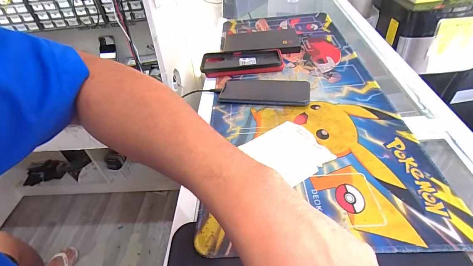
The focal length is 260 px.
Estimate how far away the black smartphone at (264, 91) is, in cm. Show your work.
Edges: (219, 93), (309, 95)
Actual span across the view ~ 16.8 cm
Span in the image = sqrt((309 - 219)**2 + (95 - 93)**2) = 90 px
Depth = focal length * actual span / span in the image = 260 * 16.8 / 90 = 48.5 cm
